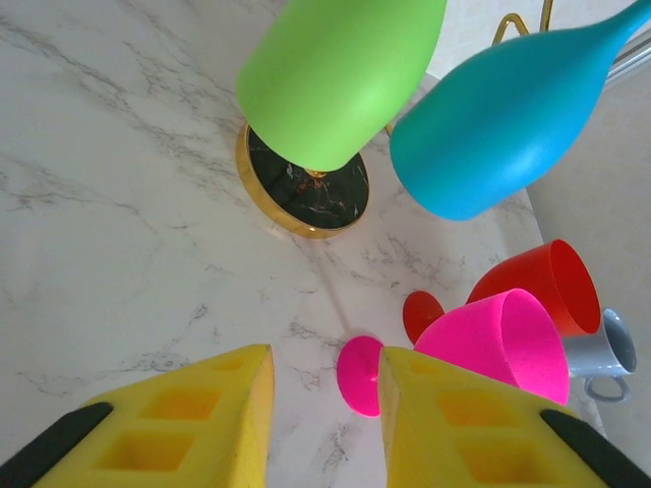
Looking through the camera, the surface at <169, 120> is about 35.4 cm away.
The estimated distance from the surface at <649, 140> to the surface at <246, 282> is 72.1 cm.
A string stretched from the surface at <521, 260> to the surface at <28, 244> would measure 38.1 cm.
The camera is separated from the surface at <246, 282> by 34.3 cm.
